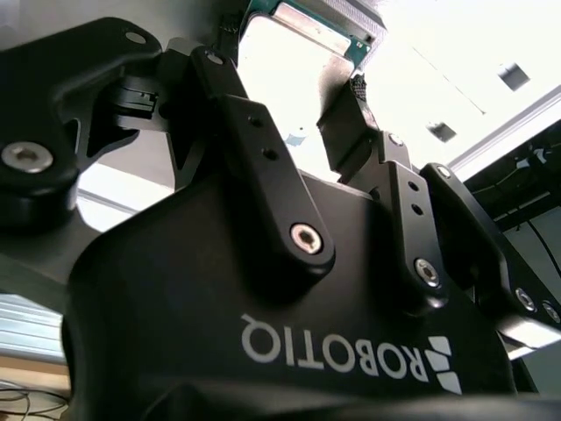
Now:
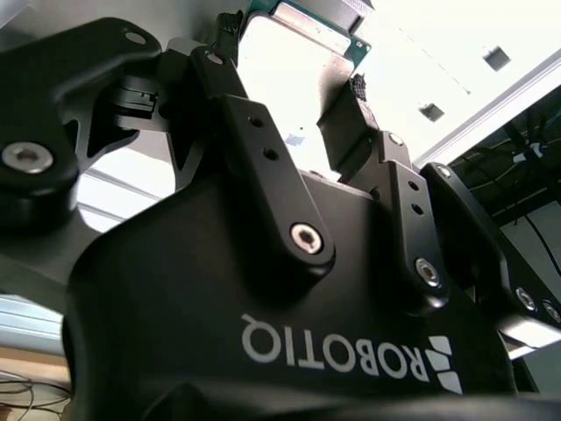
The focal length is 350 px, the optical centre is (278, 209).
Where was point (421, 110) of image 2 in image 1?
[430, 129]
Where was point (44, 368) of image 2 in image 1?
[41, 377]
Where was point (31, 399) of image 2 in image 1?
[28, 406]
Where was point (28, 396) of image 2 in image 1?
[24, 404]
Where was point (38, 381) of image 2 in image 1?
[34, 388]
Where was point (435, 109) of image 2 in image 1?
[446, 128]
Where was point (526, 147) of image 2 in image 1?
[530, 153]
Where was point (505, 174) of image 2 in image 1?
[507, 178]
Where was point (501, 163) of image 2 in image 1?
[503, 167]
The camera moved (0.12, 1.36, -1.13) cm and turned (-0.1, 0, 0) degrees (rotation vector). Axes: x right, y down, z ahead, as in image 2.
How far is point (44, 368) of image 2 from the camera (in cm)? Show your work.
In image 1: (41, 377)
Lens distortion: small
With the camera's turn undone = (41, 377) rotated by (0.1, 0, 0) degrees = (41, 376)
Parallax in y = 376 − 368 = 8 px, too small to triangulate
Depth by eye ≈ 87.8 cm
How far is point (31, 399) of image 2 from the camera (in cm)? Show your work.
In image 1: (28, 406)
Lens distortion: small
With the camera's turn undone = (28, 406) rotated by (0.1, 0, 0) degrees = (28, 405)
Parallax in y = 405 − 399 = 6 px, too small to triangulate
Depth by eye ≈ 108.9 cm
